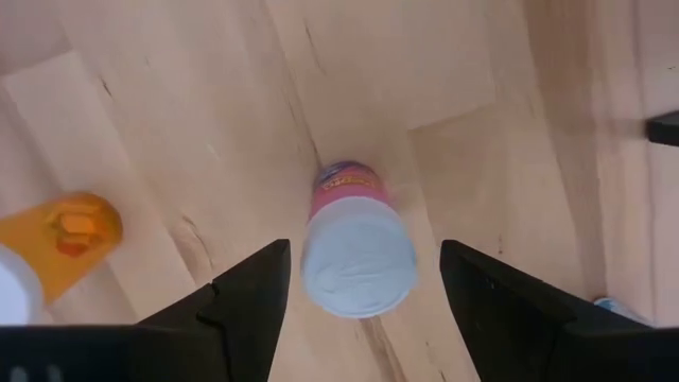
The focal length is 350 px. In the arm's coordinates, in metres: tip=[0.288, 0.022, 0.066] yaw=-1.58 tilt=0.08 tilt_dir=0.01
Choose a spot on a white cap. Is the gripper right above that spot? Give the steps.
White cap: at (359, 270)
Going straight down, the gripper lands at: (370, 252)
Offset right in the image ≈ -0.004 m
Offset up in the image ≈ -0.005 m
Image right, in the arm's axes = (cos(yaw), sin(yaw)) = (cos(-1.58), sin(-1.58)) = (-0.009, -1.000)
Image up, in the arm's axes = (-sin(yaw), cos(yaw)) = (1.000, -0.009)
Move = offset right × image right + offset up × image up = -0.004 × (-0.009, -1.000) + (-0.005) × (1.000, -0.009) = (-0.005, 0.004) m
Target = tip + move = (0.288, 0.022) + (-0.005, 0.004) = (0.283, 0.026) m
Length of the move = √((-0.005)² + 0.004²) = 0.006 m
Lined up (within 0.02 m)? 0.006 < 0.02, so yes
